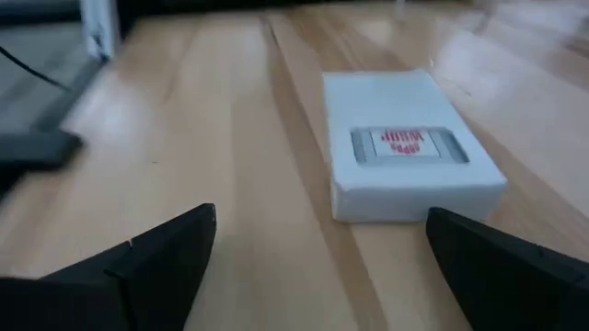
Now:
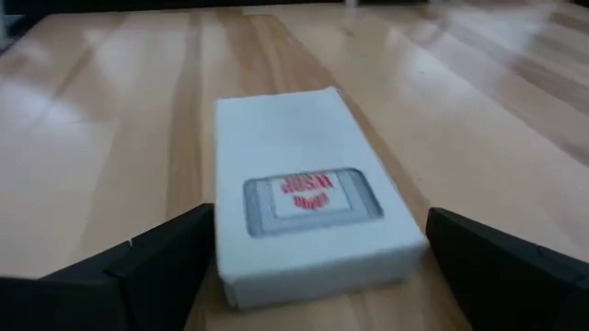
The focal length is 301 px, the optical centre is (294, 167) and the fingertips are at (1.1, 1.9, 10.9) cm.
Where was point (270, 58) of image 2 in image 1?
[340, 47]
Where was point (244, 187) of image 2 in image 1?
[351, 134]
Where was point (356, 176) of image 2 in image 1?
[444, 134]
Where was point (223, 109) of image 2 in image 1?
[330, 82]
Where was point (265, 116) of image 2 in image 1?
[366, 88]
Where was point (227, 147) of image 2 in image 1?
[339, 104]
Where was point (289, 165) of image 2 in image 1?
[388, 119]
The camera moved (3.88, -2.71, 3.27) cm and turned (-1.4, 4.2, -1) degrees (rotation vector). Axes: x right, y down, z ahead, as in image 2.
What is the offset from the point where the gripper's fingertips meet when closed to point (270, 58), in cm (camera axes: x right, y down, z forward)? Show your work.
In image 1: (340, 47)
Lens distortion: small
Corrected for the turn = (340, 47) rotated by (1.4, -4.2, 1) degrees = (320, 40)
Shift in x = 320 - 270 = 50 px
Pixels from centre = 320 - 294 = 26 px
Depth = (focal length × move right - pixels from centre × move ahead) / shift = (301 × 3.88 - 26 × 3.27) / 50 = (1167.88 - 85.02) / 50 = 1082.86 / 50 = 21.7 cm
Right of the camera = (x - centre x) × depth / focal length = (270 - 294) × 21.7 / 301 = -1.7 cm
Down from the camera = (y - centre y) × depth / focal length = (58 - 167) × 21.7 / 301 = -7.9 cm
Offset = (right, down, depth) - fingertips = (-1.7, -7.9, 21.7) - (1.1, 1.9, 10.9) = (-2.8, -9.8, 10.8) cm
Between the fingers? no
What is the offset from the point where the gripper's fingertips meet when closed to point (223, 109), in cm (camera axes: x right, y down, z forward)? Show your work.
In image 1: (330, 82)
Lens distortion: small
Corrected for the turn = (330, 82) rotated by (1.4, -4.2, 1) degrees = (309, 75)
Shift in x = 309 - 223 = 86 px
Pixels from centre = 309 - 294 = 15 px
Depth = (focal length × move right - pixels from centre × move ahead) / shift = (301 × 3.88 - 15 × 3.27) / 86 = (1167.88 - 49.05) / 86 = 1118.83 / 86 = 13.0 cm
Right of the camera = (x - centre x) × depth / focal length = (223 - 294) × 13.0 / 301 = -3.1 cm
Down from the camera = (y - centre y) × depth / focal length = (109 - 167) × 13.0 / 301 = -2.5 cm
Offset = (right, down, depth) - fingertips = (-3.1, -2.5, 13.0) - (1.1, 1.9, 10.9) = (-4.2, -4.4, 2.1) cm
Between the fingers? no
